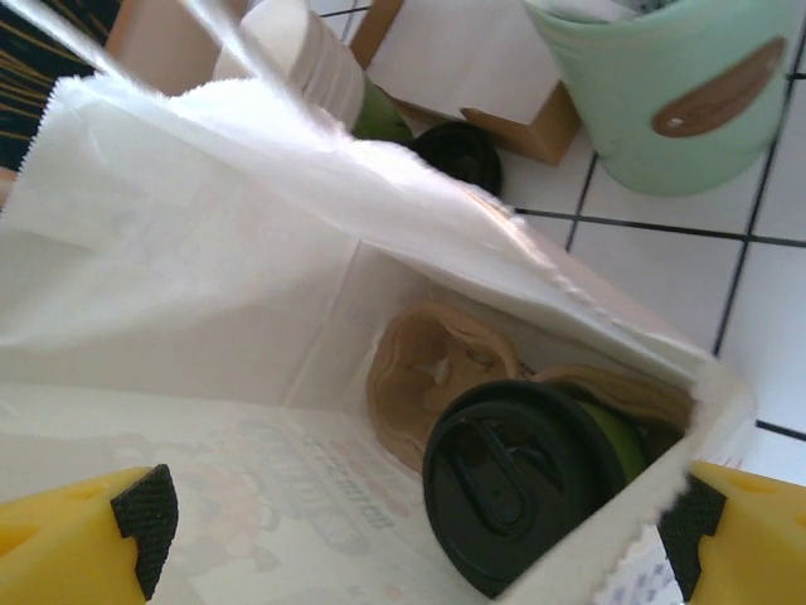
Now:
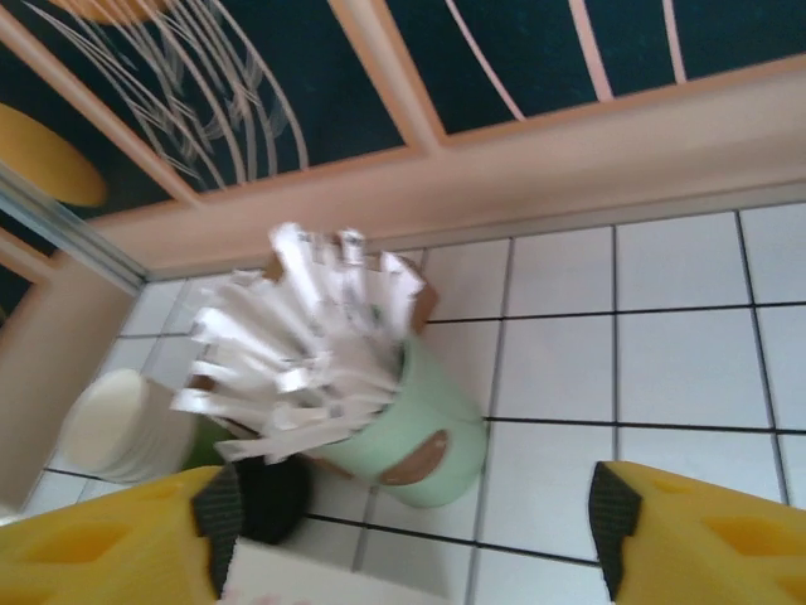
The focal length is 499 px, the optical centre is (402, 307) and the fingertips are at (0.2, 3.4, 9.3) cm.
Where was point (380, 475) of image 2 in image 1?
[661, 112]
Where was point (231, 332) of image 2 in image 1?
out of view
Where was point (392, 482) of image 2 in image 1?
[672, 128]
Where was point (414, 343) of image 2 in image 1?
out of view
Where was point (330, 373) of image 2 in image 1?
out of view
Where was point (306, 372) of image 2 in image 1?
out of view
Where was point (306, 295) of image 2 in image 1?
out of view
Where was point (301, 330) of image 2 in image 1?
out of view
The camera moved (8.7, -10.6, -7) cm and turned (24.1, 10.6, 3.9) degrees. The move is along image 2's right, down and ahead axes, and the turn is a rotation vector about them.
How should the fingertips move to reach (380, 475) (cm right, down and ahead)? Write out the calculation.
In image 1: (661, 112)
Lens distortion: small
With the camera's turn undone = (661, 112) rotated by (-24.1, -10.6, -3.9) degrees = (534, 325)
Disparity in x = 534 - 380 = 154 px
Pixels from centre = 534 - 402 = 132 px
Depth = (focal length × move right - pixels from centre × move ahead) / disparity = (499 × 8.7 - 132 × (-7)) / 154 = (4341.3 - (-924)) / 154 = 5265.3 / 154 = 34.2 cm
Right of the camera = (x - centre x) × depth / focal length = (380 - 402) × 34.2 / 499 = -1.5 cm
Down from the camera = (y - centre y) × depth / focal length = (475 - 307) × 34.2 / 499 = 11.5 cm
From the fingertips = (right, down, depth) - fingertips = (-1.5, 11.5, 34.2) - (0.2, 3.4, 9.3) = (-1.7, 8.1, 24.9) cm
Would closing now pinch that exact spot? no
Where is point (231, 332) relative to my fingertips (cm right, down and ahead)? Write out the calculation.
In image 1: out of view, so can't triangulate
Estimated depth ≈ 30.5 cm
Right of the camera = (x - centre x) × depth / focal length = (231 - 402) × 30.5 / 499 = -10.5 cm
Down from the camera = (y - centre y) × depth / focal length = (332 - 307) × 30.5 / 499 = 1.5 cm
From the fingertips = (right, down, depth) - fingertips = (-10.5, 1.5, 30.5) - (0.2, 3.4, 9.3) = (-10.7, -1.9, 21.2) cm
Would closing now pinch that exact spot? no
